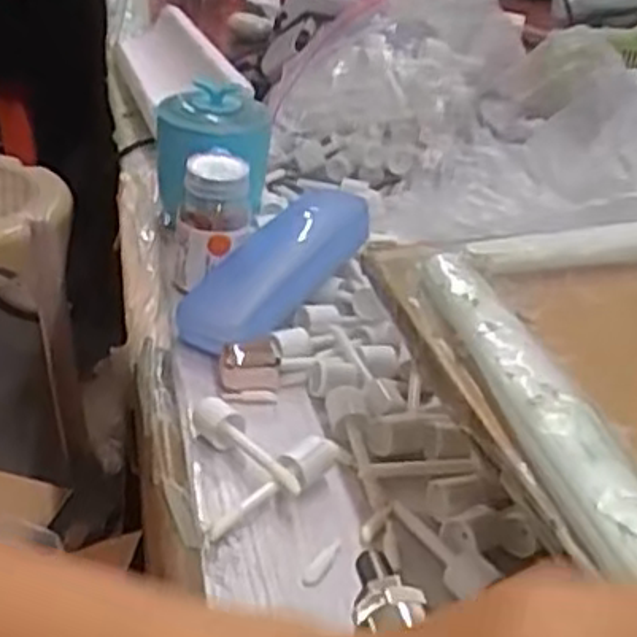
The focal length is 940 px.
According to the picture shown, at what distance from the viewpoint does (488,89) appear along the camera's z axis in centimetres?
78.1

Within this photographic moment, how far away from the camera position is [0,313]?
2004 mm

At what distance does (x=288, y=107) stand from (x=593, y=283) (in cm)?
39.5

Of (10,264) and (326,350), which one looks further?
(10,264)

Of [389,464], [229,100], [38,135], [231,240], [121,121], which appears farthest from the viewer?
[38,135]

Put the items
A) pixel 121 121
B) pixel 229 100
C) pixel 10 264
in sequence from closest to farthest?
1. pixel 229 100
2. pixel 121 121
3. pixel 10 264

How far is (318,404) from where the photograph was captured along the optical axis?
526mm

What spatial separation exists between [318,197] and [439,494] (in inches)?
12.06

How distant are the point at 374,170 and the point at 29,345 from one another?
133.0cm

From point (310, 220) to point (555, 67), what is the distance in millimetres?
217

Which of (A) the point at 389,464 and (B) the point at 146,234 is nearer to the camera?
(A) the point at 389,464

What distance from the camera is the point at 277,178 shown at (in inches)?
30.93

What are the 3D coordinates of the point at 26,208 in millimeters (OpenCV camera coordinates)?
(-454, -171, 1442)

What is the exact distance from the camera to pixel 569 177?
0.609 metres

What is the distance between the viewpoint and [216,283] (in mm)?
589

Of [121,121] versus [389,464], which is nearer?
[389,464]

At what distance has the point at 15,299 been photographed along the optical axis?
1983 mm

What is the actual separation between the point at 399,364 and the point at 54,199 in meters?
1.085

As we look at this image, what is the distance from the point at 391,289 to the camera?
0.433m

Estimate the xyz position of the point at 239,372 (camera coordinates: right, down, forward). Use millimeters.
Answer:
(-44, 30, 516)

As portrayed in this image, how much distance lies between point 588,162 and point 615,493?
13.74 inches

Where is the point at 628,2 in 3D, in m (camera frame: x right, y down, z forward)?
(0.500, -0.512, 1.610)

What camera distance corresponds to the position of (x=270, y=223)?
675mm
